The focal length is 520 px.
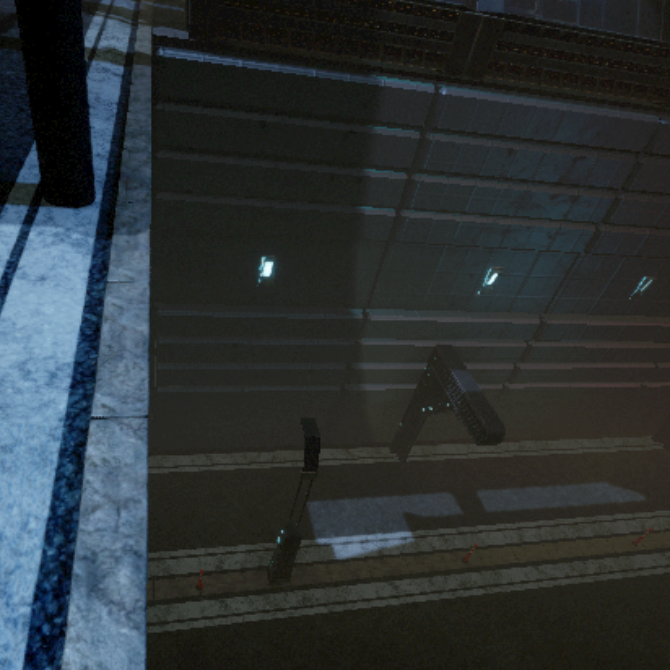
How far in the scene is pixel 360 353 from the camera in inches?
633

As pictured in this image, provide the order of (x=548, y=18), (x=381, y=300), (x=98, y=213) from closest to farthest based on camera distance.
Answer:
1. (x=98, y=213)
2. (x=548, y=18)
3. (x=381, y=300)

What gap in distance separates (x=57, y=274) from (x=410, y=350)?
13.9 metres

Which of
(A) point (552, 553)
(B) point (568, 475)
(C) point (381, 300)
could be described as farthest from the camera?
(B) point (568, 475)

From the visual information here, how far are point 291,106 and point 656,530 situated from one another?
18827 mm

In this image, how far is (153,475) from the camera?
632 inches

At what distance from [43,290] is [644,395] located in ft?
75.4

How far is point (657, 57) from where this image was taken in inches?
530

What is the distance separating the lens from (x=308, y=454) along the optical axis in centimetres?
1146

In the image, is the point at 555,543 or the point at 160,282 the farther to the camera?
the point at 555,543

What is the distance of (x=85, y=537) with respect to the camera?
1959mm

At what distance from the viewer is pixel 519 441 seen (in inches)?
845

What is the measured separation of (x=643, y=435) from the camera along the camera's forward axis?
2362 centimetres

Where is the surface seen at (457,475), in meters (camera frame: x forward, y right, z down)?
(19.19, 4.37, 5.18)

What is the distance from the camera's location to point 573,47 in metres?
12.7

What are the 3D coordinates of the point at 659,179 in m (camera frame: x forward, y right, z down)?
(14.96, 8.38, -3.98)

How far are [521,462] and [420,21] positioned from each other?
1548cm

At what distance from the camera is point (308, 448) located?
11.4m

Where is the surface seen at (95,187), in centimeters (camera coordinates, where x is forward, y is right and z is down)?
(426, -202, -122)

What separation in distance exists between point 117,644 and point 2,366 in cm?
165

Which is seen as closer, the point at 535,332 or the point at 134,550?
the point at 134,550

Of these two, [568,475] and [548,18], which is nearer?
[548,18]

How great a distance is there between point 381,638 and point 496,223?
1150 centimetres
